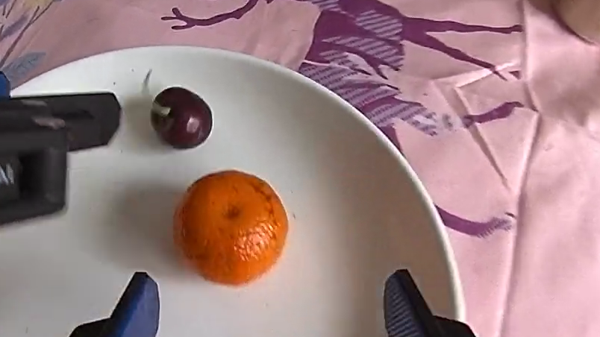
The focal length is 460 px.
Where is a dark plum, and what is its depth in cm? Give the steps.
Position in the image: (183, 123)
Opposite edges: (151, 118), (211, 118)
Size in the image = 211 − 151 = 60 px
Actual size ≈ 2.9 cm
Depth = focal length × actual size ÷ size in the image = 460 × 2.9 ÷ 60 = 22.2 cm
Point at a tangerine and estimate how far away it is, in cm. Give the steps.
Position in the image: (228, 220)
Opposite edges: (190, 185), (272, 267)
Size in the image = √((272 − 190)² + (267 − 185)²) = 116 px
Actual size ≈ 4.4 cm
Depth = focal length × actual size ÷ size in the image = 460 × 4.4 ÷ 116 = 17.4 cm
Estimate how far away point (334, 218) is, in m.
0.20
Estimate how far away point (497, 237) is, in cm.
20.3
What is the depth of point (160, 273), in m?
0.19
